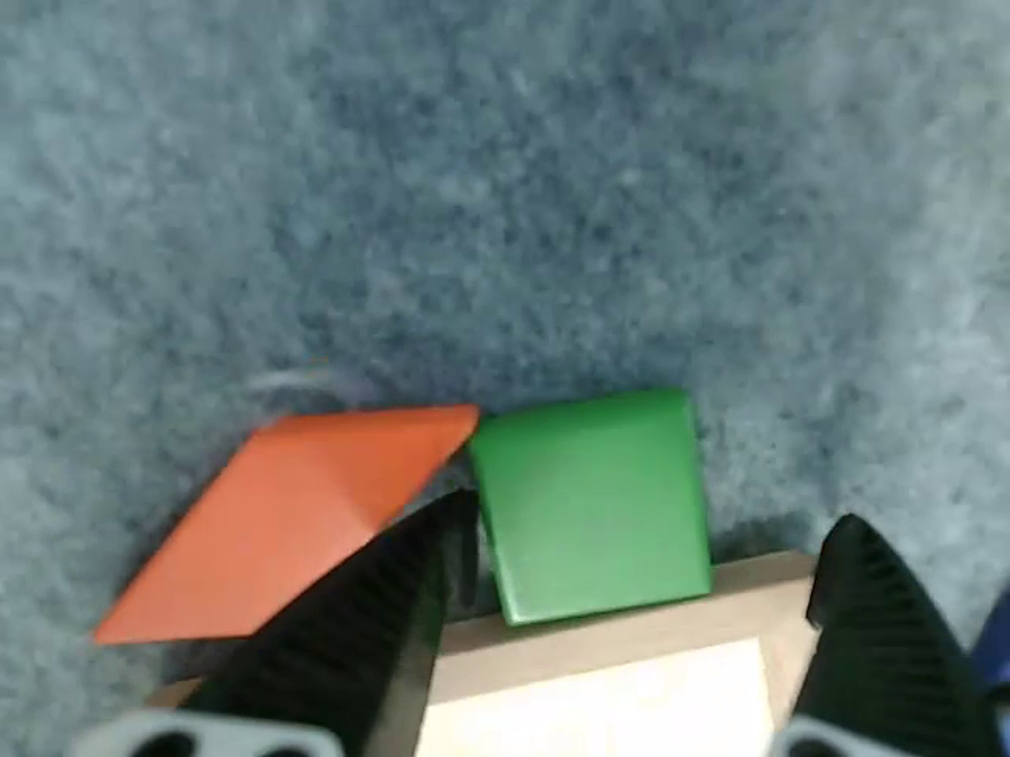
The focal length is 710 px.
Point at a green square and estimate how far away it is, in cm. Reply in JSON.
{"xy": [591, 484], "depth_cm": 11.3}
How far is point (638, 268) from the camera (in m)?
0.11
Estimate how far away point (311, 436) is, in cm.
10.8
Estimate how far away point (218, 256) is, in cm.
10.8
